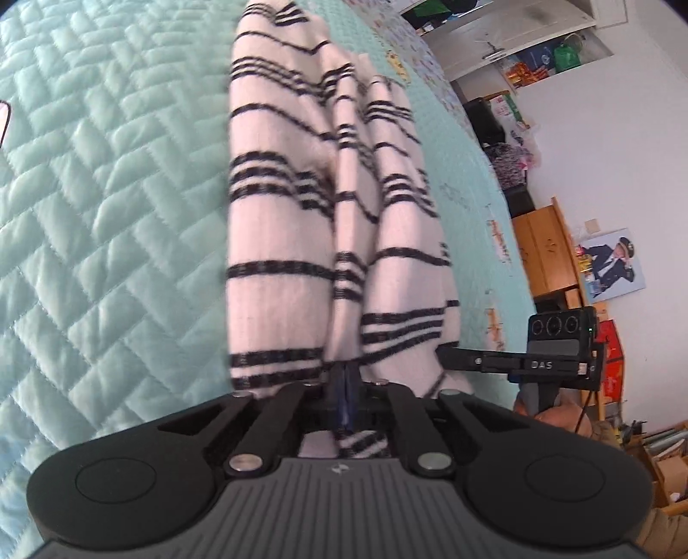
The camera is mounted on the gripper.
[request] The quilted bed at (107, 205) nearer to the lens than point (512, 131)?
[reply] Yes.
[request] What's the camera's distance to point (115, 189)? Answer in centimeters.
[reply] 9.7
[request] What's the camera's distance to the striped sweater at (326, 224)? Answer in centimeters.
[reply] 15.9
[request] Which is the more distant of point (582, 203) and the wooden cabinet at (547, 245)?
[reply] point (582, 203)
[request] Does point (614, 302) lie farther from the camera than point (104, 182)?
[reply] Yes.
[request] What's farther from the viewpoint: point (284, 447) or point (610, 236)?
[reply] point (610, 236)
